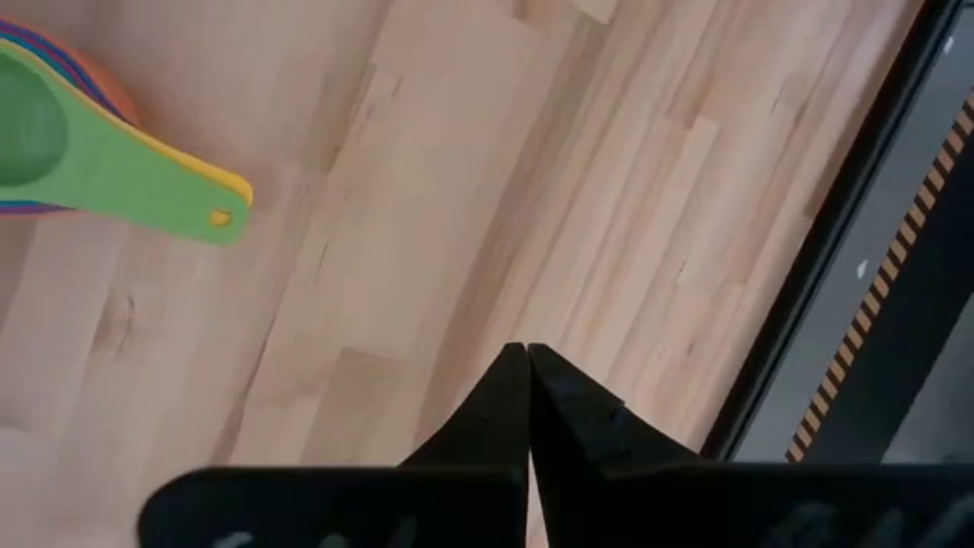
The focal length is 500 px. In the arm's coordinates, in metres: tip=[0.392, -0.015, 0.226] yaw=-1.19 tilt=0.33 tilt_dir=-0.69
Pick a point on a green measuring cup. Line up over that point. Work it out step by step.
Green measuring cup: at (82, 162)
Spot straight below the gripper: (398, 235)
Offset right in the image ≈ -0.145 m
Offset up in the image ≈ 0.044 m
Image right, in the arm's axes = (cos(yaw), sin(yaw)) = (cos(-1.19), sin(-1.19)) = (0.372, -0.928)
Image up, in the arm's axes = (-sin(yaw), cos(yaw)) = (0.928, 0.372)
Move = offset right × image right + offset up × image up = -0.145 × (0.372, -0.928) + 0.044 × (0.928, 0.372) = (-0.013, 0.151) m
New position = tip + move = (0.392, -0.015) + (-0.013, 0.151) = (0.379, 0.136) m
Length of the move = √((-0.013)² + 0.151²) = 0.152 m
Lined up to begin with (within 0.02 m)? 0.152 ≥ 0.02, so no
